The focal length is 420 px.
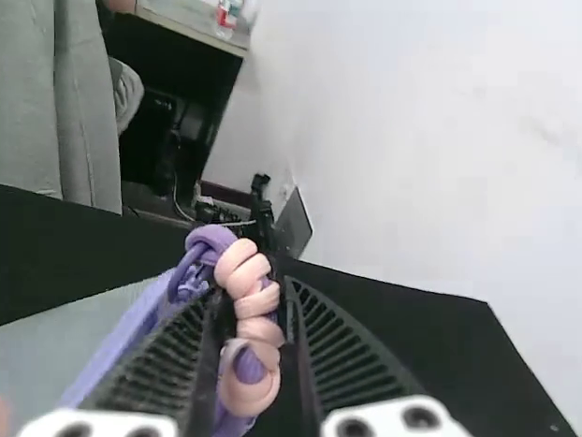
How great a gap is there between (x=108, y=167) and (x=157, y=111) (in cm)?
75.6

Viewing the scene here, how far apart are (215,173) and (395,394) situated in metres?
1.50

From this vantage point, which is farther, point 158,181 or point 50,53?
point 158,181

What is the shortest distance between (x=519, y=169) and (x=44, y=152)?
581 millimetres

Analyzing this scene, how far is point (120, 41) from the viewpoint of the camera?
1297 mm

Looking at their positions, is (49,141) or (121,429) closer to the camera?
(121,429)

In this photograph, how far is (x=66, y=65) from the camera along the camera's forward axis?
0.55m

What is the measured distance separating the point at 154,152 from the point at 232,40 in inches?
17.18

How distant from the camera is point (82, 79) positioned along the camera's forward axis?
57.1cm

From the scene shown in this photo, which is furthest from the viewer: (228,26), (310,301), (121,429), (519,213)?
(228,26)

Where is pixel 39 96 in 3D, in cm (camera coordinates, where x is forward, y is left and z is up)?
(52.7, 31.3, 15.1)

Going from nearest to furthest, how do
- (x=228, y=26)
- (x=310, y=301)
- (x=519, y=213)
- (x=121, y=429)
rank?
(x=121, y=429) → (x=310, y=301) → (x=519, y=213) → (x=228, y=26)

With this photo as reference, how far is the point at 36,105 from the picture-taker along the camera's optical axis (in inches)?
20.74

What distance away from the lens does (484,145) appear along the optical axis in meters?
0.53

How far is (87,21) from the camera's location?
0.56 meters

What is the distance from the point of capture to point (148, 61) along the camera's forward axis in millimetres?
1356

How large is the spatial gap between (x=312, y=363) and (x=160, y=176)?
4.549ft

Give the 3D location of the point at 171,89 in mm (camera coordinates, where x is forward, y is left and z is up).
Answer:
(1429, 402, 435)

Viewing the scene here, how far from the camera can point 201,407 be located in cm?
8.7

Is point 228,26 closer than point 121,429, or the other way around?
point 121,429

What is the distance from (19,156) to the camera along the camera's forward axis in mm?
531

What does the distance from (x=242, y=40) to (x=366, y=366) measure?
143.8 centimetres

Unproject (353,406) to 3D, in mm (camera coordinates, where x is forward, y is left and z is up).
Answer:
(83, -12, -36)
